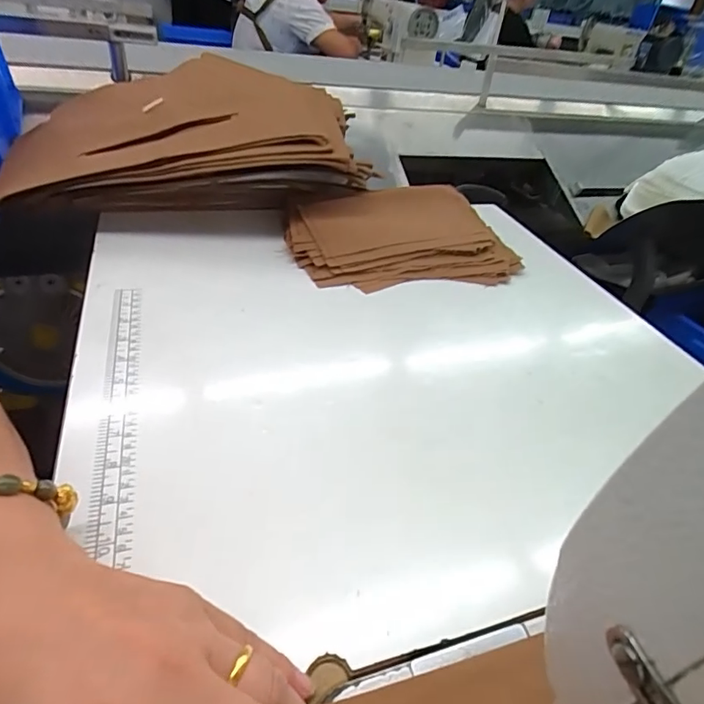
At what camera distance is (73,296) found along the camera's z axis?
2.356ft

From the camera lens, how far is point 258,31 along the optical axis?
1700 millimetres

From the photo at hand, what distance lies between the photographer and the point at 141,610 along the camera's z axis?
0.593 feet

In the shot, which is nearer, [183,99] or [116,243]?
[116,243]

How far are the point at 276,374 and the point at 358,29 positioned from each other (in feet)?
6.93

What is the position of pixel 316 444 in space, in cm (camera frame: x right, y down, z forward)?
(-4.2, 11.0, 55.6)

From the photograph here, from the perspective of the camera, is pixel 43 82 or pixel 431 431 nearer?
pixel 431 431

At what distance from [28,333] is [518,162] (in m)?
0.94

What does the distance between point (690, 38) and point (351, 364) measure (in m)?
2.64

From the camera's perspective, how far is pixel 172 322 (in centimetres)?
51.1

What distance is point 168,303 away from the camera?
506 millimetres

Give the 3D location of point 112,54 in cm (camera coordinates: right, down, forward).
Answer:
(-38.5, -47.8, 75.5)

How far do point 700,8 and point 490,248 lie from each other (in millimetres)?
2430

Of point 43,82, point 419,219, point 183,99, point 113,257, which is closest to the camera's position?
point 113,257

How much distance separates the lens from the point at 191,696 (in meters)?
0.16

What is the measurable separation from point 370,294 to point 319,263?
0.205ft

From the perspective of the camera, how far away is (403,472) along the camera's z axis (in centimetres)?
56.0

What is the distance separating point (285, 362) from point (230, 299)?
92 mm

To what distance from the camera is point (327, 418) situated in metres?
0.55

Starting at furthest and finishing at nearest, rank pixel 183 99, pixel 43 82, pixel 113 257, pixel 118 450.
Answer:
1. pixel 43 82
2. pixel 183 99
3. pixel 113 257
4. pixel 118 450

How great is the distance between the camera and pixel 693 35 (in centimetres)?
212.5

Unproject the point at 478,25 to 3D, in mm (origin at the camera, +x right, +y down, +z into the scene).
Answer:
(491, -1271, 1827)
